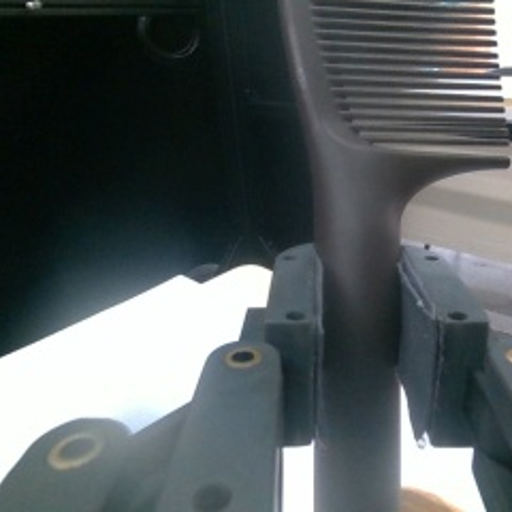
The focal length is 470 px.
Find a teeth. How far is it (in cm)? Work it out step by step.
Location: (408, 48)
Opposite edges: (329, 73), (493, 73)
Span in the image = 493 - 329 = 164 px
True span: about 3.0 cm
Depth = focal length * true span / span in the image = 470 * 3.0 / 164 = 8.6 cm
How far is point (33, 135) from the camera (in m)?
1.112
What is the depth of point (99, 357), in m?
0.426
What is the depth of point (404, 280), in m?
0.092
